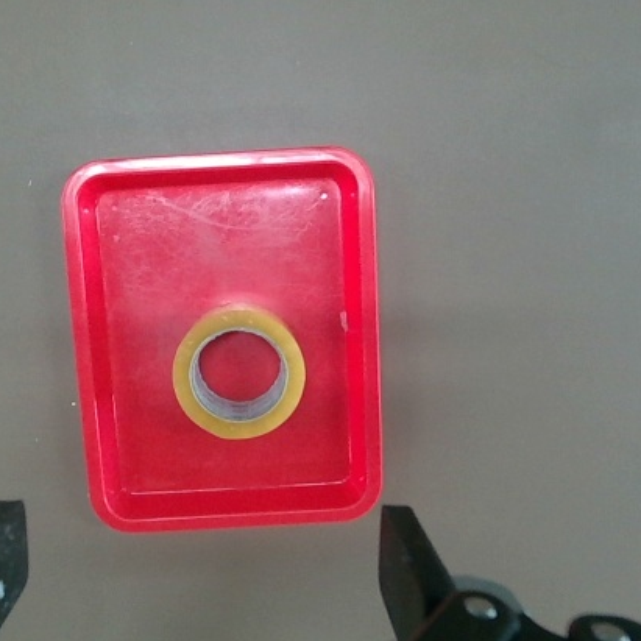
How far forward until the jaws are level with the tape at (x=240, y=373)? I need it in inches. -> Estimated 15.5 in.
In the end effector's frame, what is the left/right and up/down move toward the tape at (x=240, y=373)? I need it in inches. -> Move the gripper 0.3 in right and 2.1 in down.
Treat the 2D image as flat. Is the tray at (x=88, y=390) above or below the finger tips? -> In the 2D image, the tray at (x=88, y=390) is above the finger tips.
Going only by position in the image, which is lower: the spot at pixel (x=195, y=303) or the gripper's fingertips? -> In the image, the gripper's fingertips appear lower than the spot at pixel (x=195, y=303).
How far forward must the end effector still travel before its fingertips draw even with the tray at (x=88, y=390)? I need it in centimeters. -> That'd be 36.5 cm.
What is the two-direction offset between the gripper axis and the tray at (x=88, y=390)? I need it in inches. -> You'd move 5.0 in left and 2.5 in down.
